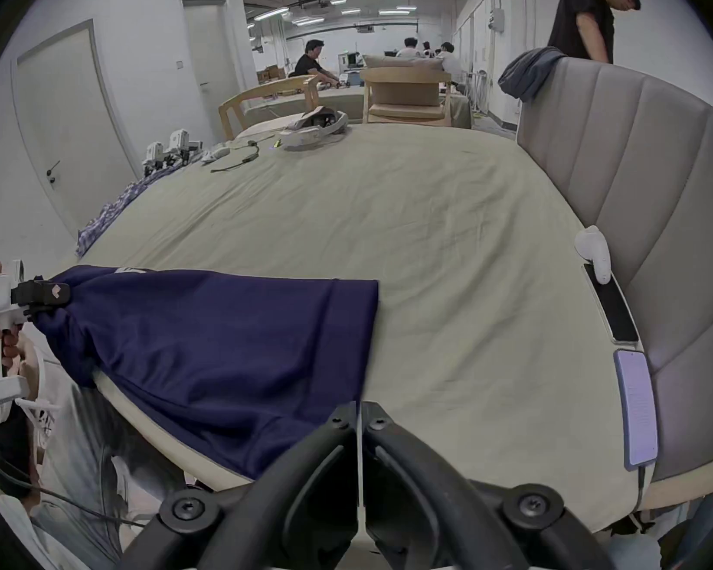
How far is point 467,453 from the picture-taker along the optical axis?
0.570 ft

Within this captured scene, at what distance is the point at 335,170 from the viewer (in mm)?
552

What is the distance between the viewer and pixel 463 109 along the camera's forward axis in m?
1.42

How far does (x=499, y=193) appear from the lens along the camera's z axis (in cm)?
44.6

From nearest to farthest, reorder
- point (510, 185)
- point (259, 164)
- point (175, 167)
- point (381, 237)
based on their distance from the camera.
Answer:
point (381, 237), point (510, 185), point (259, 164), point (175, 167)

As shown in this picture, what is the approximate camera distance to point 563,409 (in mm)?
178

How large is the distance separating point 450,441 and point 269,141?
1096 millimetres

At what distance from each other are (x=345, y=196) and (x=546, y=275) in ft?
1.25

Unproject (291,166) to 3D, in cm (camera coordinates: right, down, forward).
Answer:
(-17.4, -31.9, 60.3)

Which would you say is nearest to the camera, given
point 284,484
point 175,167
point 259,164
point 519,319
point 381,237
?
point 284,484

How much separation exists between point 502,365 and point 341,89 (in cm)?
281.7

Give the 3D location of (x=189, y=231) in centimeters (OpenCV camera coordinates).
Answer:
(-36.6, -12.2, 45.7)

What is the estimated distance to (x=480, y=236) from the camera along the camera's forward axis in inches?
14.13

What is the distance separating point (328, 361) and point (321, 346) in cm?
1.8

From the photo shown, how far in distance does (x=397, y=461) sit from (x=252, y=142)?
112.8 cm

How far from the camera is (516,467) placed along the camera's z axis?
153 mm

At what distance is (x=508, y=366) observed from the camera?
22.2 centimetres

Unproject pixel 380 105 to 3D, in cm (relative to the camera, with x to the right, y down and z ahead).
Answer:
(14.9, -115.5, 131.1)

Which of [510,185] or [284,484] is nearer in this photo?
[284,484]

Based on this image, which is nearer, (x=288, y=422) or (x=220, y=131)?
(x=288, y=422)

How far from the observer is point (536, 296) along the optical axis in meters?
0.27

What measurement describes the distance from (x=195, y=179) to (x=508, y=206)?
928 mm
